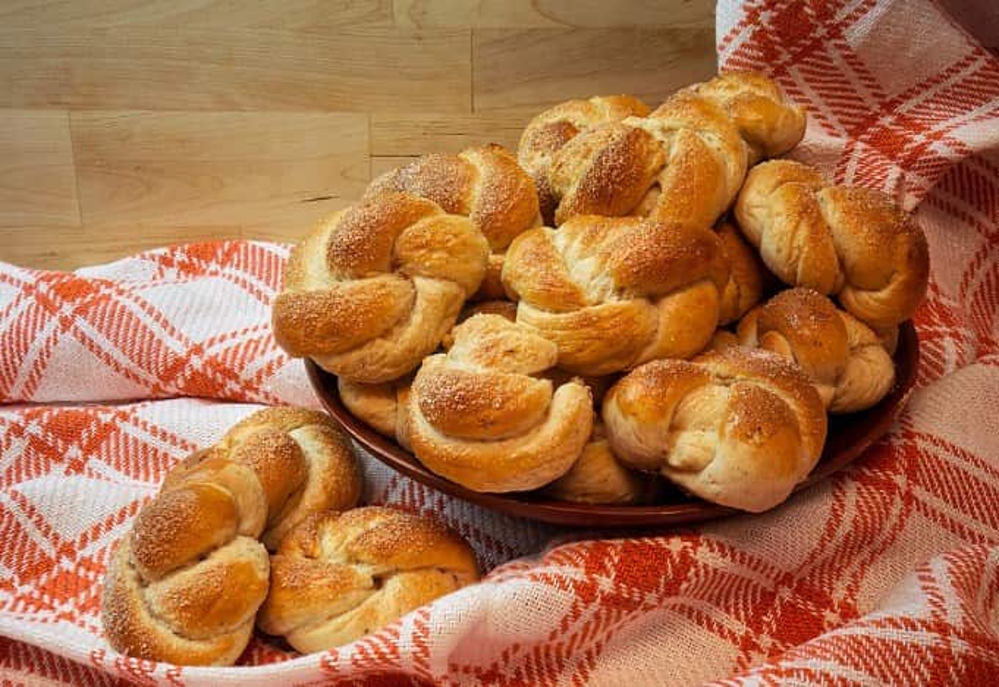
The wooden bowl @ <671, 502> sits 765 mm from the camera.
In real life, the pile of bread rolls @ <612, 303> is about 314 mm long.
